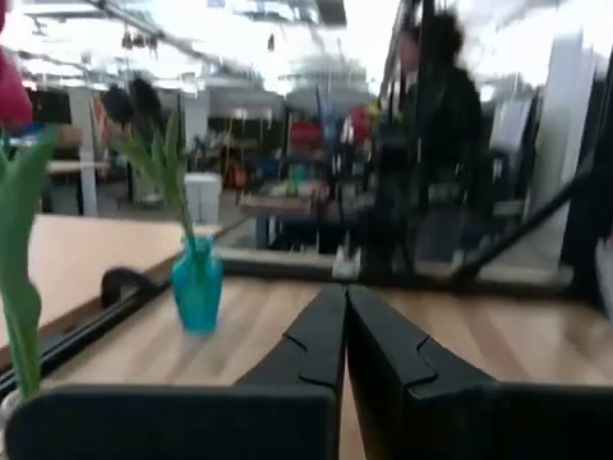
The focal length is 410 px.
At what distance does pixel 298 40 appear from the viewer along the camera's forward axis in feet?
17.10

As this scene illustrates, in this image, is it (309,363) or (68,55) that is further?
(68,55)

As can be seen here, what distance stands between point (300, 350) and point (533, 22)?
18.966 feet

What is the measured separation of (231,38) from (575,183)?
530.5cm

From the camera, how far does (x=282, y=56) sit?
526.2 cm

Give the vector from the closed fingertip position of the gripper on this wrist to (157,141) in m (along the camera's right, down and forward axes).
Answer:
(-0.189, -0.126, 0.387)

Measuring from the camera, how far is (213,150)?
5.54 meters

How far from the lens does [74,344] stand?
19.81 inches

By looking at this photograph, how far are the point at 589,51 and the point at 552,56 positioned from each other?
0.56 m

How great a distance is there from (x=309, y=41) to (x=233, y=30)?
976 millimetres

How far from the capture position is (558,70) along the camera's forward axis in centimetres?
434.4

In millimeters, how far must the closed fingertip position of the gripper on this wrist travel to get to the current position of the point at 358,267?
700

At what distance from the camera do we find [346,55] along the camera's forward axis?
521.4 centimetres

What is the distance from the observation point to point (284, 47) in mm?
5240

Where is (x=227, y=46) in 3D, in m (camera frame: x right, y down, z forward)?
(-0.996, -2.319, 5.247)

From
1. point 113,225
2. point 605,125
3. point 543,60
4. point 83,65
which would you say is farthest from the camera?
point 83,65

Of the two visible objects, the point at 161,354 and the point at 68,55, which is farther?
the point at 68,55

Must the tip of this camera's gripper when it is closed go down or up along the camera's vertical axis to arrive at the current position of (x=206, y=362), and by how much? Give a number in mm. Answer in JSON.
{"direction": "down", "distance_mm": 139}

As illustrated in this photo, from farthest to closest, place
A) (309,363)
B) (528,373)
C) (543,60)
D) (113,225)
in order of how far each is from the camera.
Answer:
(543,60)
(113,225)
(528,373)
(309,363)

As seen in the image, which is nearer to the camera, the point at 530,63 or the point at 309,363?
the point at 309,363

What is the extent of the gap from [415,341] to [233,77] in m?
5.74

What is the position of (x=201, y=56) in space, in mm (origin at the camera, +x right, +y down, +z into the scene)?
(-1342, -2200, 5273)

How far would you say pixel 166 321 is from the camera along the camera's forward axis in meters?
0.60

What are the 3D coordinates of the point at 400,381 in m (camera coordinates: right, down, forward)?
(0.015, 0.024, 0.065)

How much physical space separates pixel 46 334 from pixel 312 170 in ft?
7.34

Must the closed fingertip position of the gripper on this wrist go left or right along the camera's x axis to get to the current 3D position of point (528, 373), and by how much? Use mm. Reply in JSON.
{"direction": "right", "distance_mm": 252}

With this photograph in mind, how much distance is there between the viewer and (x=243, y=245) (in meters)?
2.34
